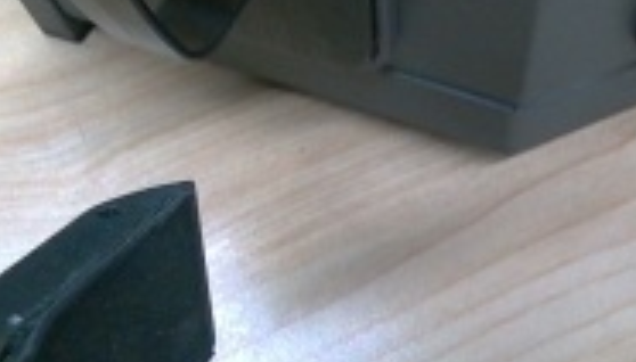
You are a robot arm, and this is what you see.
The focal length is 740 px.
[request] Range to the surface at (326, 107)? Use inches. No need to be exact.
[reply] 8 inches
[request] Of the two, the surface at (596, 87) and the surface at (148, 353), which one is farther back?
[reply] the surface at (596, 87)
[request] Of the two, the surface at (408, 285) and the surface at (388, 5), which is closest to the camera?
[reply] the surface at (388, 5)
